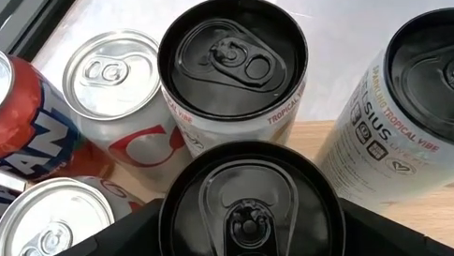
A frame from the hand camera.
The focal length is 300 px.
How far apart are the jaw tips and the black-topped canned beverage at (x=253, y=234)?
Answer:
1.0 inches.
